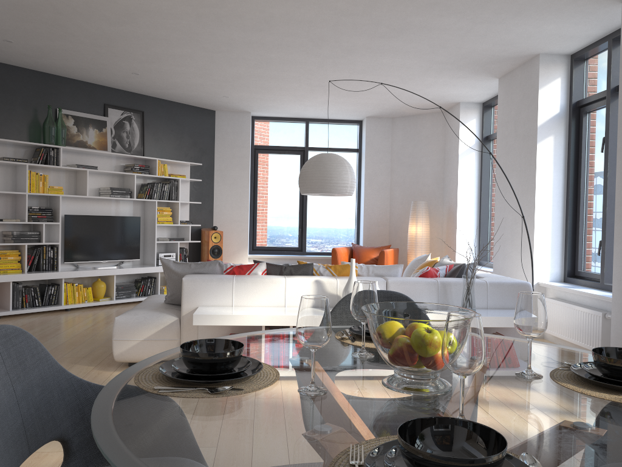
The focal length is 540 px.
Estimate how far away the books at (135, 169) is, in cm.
771.2
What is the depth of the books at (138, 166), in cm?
770.1
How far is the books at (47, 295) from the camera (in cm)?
663.7
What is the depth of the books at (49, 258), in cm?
674.5
